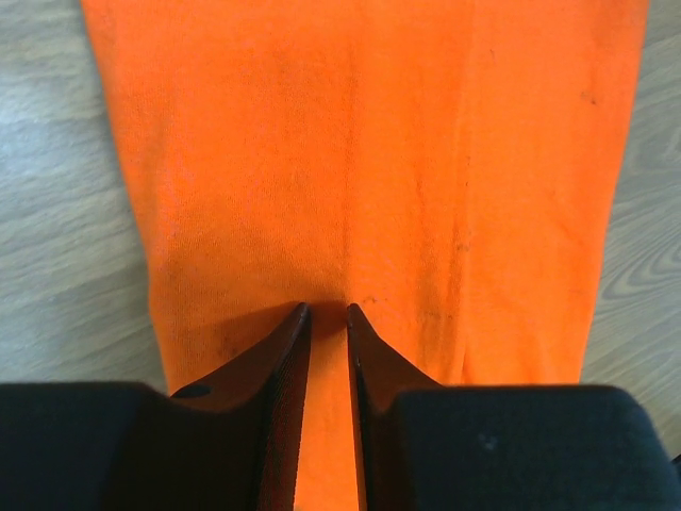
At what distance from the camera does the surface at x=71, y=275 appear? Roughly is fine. 119 mm
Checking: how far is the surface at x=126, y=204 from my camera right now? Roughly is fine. 120 mm
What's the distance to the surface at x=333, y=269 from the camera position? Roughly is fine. 151 mm
